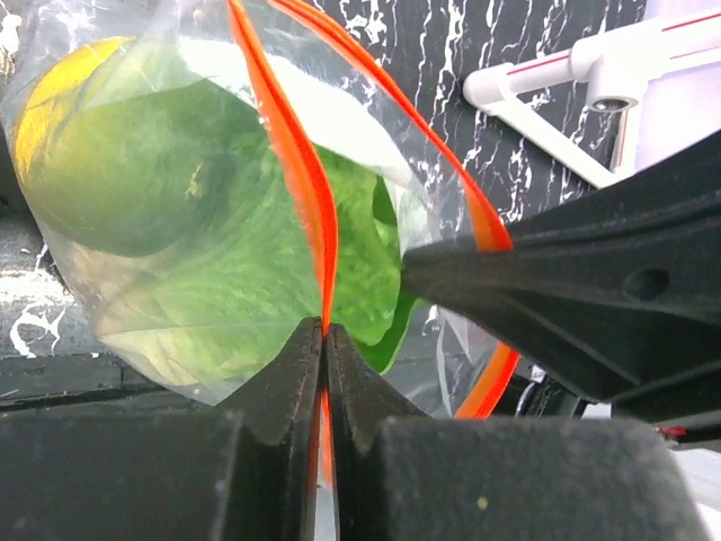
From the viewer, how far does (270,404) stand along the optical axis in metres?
0.08

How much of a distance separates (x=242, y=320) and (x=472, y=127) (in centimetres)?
41.4

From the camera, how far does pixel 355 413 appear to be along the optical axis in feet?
0.26

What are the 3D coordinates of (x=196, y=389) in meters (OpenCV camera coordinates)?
(-0.065, 0.047, 0.189)

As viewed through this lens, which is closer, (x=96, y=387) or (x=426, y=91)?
(x=96, y=387)

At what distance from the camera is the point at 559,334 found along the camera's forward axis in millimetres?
149

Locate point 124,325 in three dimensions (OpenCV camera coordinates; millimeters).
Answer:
(-97, 22, 193)

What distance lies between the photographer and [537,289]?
0.14 m

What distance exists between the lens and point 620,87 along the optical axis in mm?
377

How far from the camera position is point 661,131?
0.75 meters

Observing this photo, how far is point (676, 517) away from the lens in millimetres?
31

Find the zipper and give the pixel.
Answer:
(295, 169)

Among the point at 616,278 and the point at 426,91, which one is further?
the point at 426,91

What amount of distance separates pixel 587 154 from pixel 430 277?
0.57 m

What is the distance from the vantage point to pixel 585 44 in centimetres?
39.6

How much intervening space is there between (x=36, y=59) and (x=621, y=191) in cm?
29.1

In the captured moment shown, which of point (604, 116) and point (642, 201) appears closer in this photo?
point (642, 201)

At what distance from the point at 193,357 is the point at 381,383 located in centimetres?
11.5
